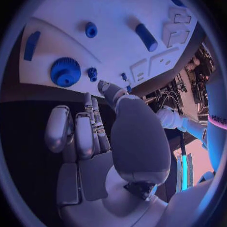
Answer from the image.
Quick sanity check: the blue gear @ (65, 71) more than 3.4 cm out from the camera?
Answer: Yes.
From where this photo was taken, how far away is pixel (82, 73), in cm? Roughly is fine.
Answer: 13 cm.
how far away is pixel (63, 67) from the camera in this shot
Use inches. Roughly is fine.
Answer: 3 in.
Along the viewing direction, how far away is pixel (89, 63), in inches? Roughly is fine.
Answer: 4 in.
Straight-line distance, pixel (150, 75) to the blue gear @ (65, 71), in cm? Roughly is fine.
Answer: 30 cm.
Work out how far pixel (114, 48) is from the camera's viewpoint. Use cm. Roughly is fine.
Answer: 10 cm.
